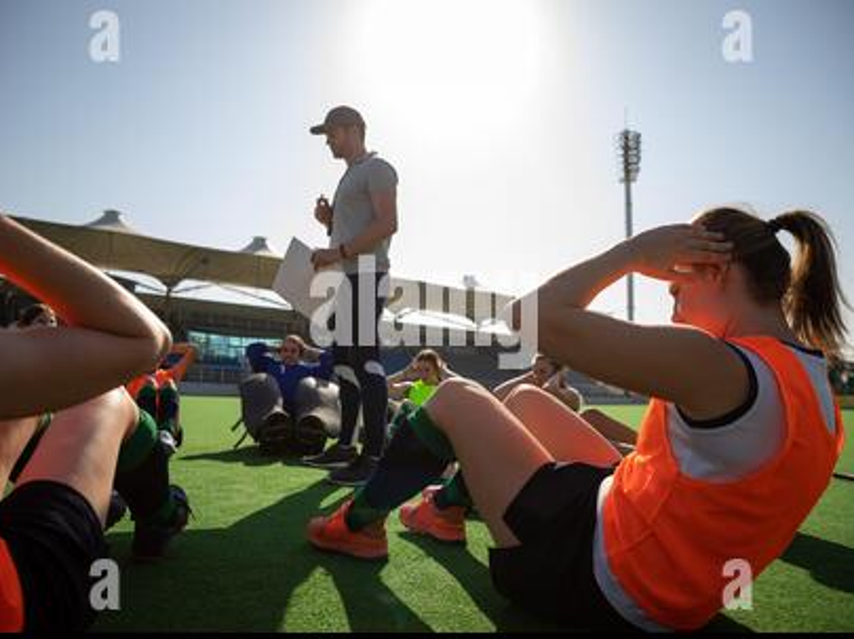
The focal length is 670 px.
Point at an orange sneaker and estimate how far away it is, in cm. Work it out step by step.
Position in the image: (346, 538)
Edges: (308, 524), (386, 547)
Size in pixels = sqrt((386 - 308)^2 + (547 - 524)^2) = 81 px
True size: about 21.5 cm
Distance from the camera = focal length * true size / size in pixels = 670 * 21.5 / 81 = 177.8 cm
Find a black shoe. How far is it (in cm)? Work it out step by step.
Position in the image: (161, 534)
Edges: (138, 559), (186, 496)
Size in pixels = sqrt((186 - 138)^2 + (559 - 496)^2) = 79 px
True size: about 20.1 cm
Distance from the camera = focal length * true size / size in pixels = 670 * 20.1 / 79 = 170.5 cm
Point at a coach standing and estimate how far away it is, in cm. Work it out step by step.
Position in the image: (351, 241)
Edges: (355, 110), (359, 481)
Size in pixels = sqrt((359 - 355)^2 + (481 - 110)^2) = 371 px
True size: about 165.0 cm
Distance from the camera = focal length * true size / size in pixels = 670 * 165.0 / 371 = 298.0 cm
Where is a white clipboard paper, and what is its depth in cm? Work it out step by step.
Position in the image: (300, 279)
Edges: (292, 241), (308, 317)
Size in pixels = sqrt((308 - 292)^2 + (317 - 241)^2) = 78 px
True size: about 37.1 cm
Distance from the camera = focal length * true size / size in pixels = 670 * 37.1 / 78 = 318.7 cm
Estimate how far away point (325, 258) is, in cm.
295.1
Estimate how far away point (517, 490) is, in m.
1.340
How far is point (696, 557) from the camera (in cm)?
119.4
